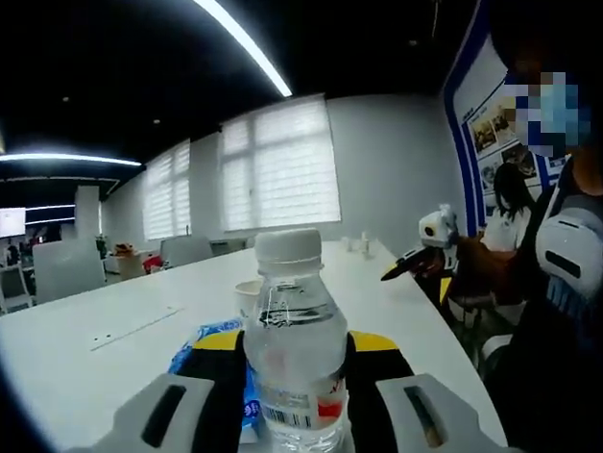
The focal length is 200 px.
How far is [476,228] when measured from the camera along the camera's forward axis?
158.5 centimetres

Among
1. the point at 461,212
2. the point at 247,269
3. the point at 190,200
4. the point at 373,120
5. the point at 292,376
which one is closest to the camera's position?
the point at 292,376

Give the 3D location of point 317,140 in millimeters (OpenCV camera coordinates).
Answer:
(200, -1094, 2440)

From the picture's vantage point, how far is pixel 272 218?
8.745 feet

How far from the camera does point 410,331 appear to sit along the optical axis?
10.22 inches

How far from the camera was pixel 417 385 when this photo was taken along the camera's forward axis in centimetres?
4.5

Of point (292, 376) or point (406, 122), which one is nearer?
point (292, 376)

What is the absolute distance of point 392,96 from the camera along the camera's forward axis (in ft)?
6.835

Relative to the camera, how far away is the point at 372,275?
609 mm

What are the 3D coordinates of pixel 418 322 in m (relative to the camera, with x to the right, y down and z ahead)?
(0.200, 0.161, 0.278)

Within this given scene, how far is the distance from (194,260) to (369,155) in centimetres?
217.7

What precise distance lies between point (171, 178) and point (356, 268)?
3.740 meters

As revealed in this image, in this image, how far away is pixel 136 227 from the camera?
3.575 metres

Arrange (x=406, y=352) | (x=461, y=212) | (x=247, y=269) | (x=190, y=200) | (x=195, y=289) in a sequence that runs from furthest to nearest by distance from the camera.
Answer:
(x=190, y=200) > (x=461, y=212) > (x=247, y=269) > (x=195, y=289) > (x=406, y=352)

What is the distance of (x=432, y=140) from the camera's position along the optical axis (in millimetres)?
1975

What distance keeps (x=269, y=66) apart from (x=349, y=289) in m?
2.161

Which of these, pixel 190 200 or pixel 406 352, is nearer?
pixel 406 352

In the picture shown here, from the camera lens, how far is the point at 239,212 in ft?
9.164

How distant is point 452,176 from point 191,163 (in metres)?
3.889

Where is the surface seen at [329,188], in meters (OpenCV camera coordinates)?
(0.343, -0.469, 2.438)

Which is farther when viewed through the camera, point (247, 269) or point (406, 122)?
point (406, 122)

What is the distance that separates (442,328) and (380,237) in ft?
7.044

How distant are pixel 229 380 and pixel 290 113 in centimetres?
295.4
